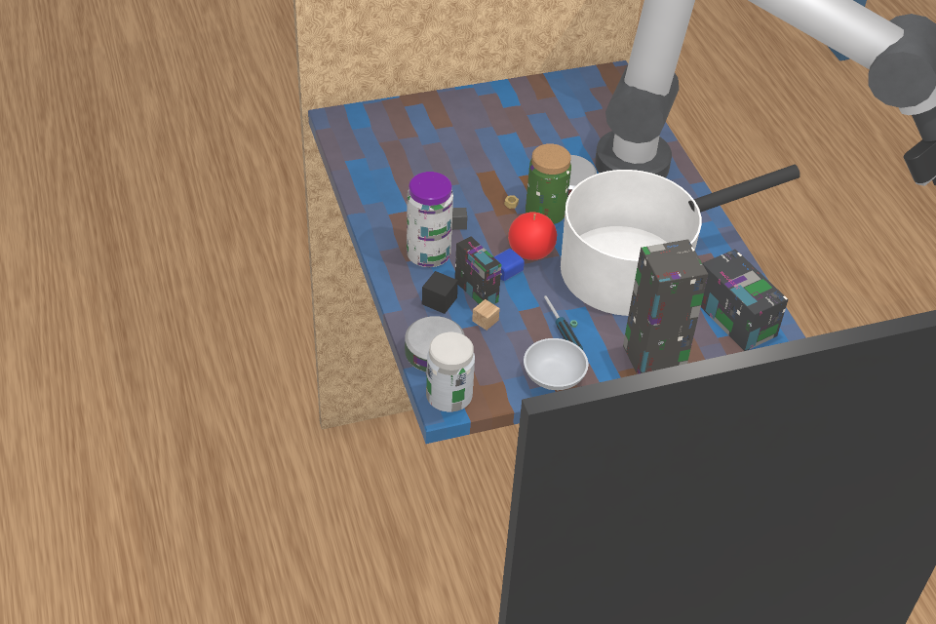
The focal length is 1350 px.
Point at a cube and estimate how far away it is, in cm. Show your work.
Pixel: (440, 292)
Opposite edges: (423, 285), (455, 298)
Apparent span = sqrt((455 - 423)^2 + (298 - 285)^2) = 35 px
Actual span ≈ 5.2 cm
Distance = focal length * actual span / apparent span = 1350 * 5.2 / 35 = 200.6 cm
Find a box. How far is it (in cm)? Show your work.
Pixel: (664, 306)
Opposite edges: (631, 300), (698, 313)
Apparent span = sqrt((698 - 631)^2 + (313 - 300)^2) = 68 px
Actual span ≈ 9.5 cm
Distance = focal length * actual span / apparent span = 1350 * 9.5 / 68 = 188.6 cm
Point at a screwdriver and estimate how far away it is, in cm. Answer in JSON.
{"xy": [564, 327], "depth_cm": 195.7}
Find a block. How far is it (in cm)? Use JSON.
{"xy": [459, 218], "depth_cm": 209.6}
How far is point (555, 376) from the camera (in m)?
1.905
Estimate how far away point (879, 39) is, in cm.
191.5
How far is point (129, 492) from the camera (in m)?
2.792
